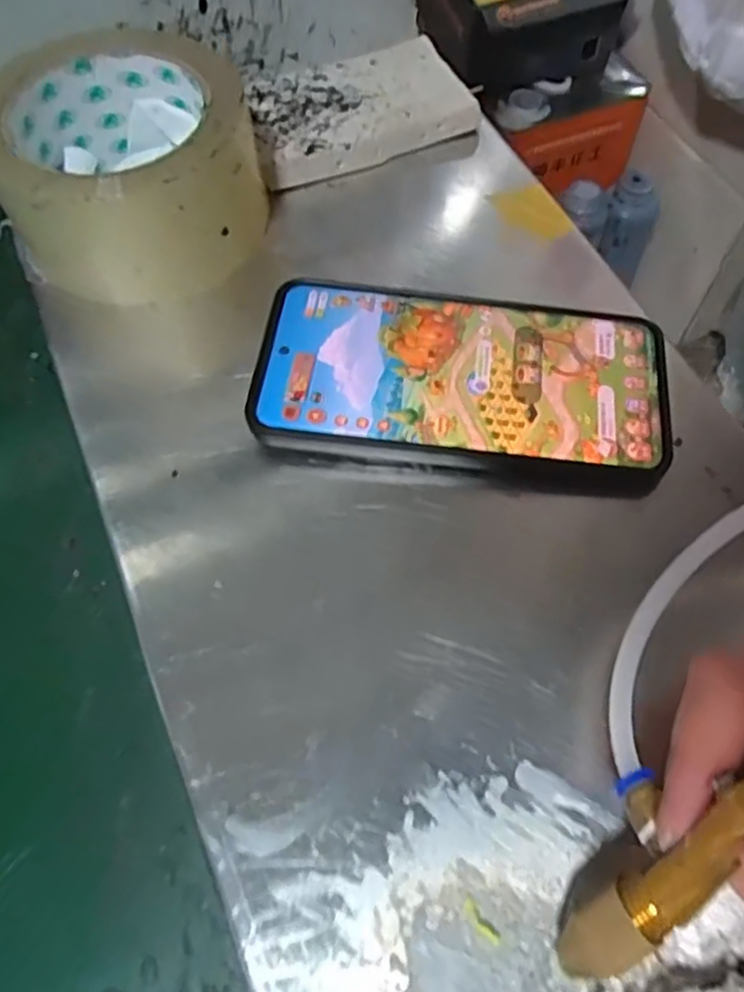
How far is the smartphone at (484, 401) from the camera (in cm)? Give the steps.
Opposite edges: (256, 364), (669, 412)
True size parallel to the image plane ~ 16.7 cm
Apparent size = sqrt((669 - 256)**2 + (412 - 364)**2) = 416 px
Focal length ~ 700 px
Distance from the camera = focal length * true size / apparent size = 700 * 16.7 / 416 = 28.1 cm
